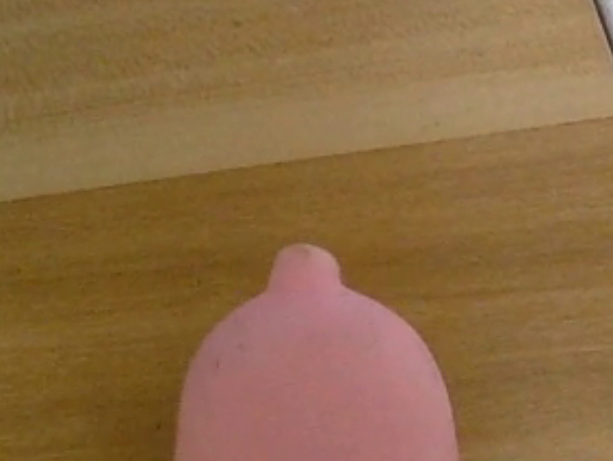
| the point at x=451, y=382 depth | 11 cm |
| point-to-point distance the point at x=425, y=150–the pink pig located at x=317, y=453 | 6 cm |
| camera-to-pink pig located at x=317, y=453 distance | 8 cm |
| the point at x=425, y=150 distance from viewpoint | 12 cm |
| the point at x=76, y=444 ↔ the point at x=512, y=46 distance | 8 cm |
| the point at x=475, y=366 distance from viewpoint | 11 cm |
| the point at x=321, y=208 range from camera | 12 cm |
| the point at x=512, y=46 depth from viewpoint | 13 cm |
